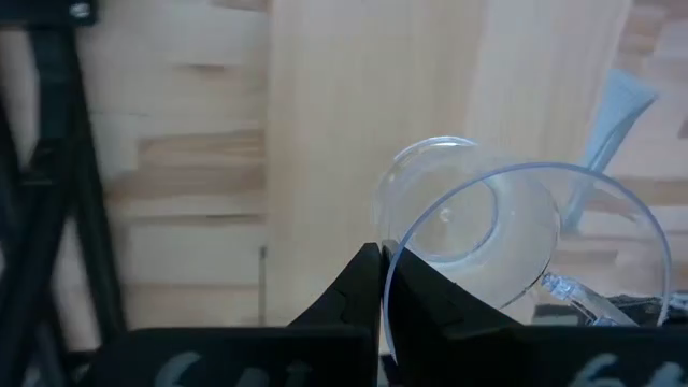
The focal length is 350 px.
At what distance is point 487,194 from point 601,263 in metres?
0.45

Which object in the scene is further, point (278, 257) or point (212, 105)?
point (212, 105)

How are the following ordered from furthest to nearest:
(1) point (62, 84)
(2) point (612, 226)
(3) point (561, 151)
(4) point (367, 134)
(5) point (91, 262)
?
(2) point (612, 226), (5) point (91, 262), (1) point (62, 84), (3) point (561, 151), (4) point (367, 134)

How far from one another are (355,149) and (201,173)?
0.19 m

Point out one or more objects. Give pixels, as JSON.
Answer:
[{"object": "clear wall", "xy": [485, 247]}]

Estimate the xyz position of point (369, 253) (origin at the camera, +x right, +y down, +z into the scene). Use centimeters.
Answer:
(0.6, 1.5, 9.6)

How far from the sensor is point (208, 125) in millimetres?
302

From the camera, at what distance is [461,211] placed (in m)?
0.15

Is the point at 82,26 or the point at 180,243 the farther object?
the point at 180,243

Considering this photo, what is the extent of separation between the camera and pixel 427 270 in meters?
0.08

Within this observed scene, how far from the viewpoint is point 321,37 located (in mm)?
162

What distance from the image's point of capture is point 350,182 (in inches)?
7.53

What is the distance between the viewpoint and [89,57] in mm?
266

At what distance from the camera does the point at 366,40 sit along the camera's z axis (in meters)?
0.17

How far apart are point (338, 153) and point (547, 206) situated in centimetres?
10.4

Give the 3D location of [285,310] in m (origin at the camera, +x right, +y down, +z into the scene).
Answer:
(-0.037, 0.068, 0.210)

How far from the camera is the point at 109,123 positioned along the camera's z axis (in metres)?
0.28

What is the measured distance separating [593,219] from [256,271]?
0.42 m
